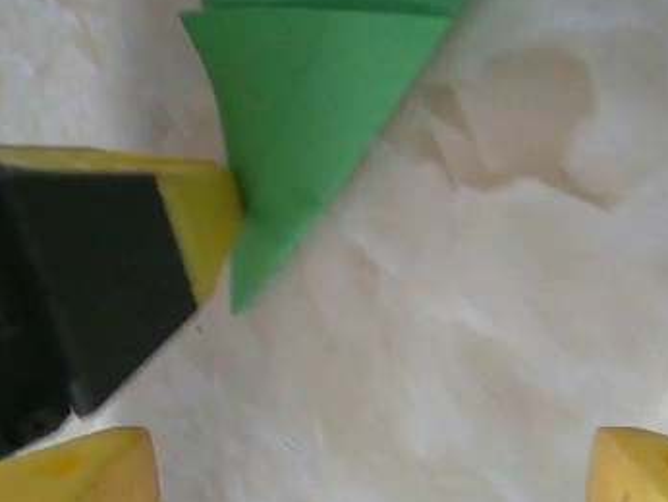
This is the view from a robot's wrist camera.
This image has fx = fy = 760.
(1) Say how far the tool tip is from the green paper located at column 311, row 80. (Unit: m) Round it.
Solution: 0.10
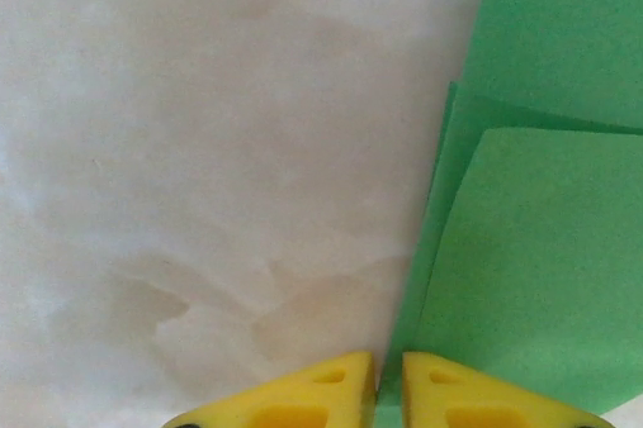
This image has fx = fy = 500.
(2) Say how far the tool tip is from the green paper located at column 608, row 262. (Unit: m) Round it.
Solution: 0.04
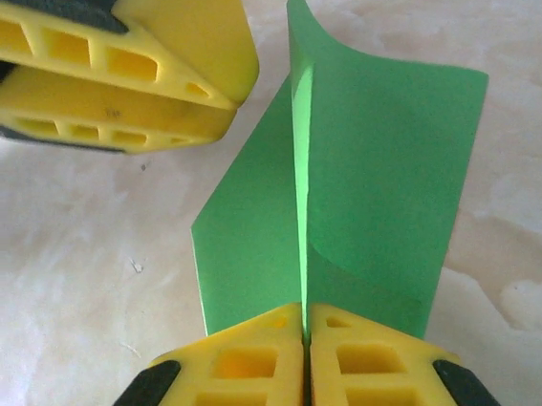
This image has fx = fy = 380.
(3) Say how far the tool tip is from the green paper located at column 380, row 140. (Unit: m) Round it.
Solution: 0.08
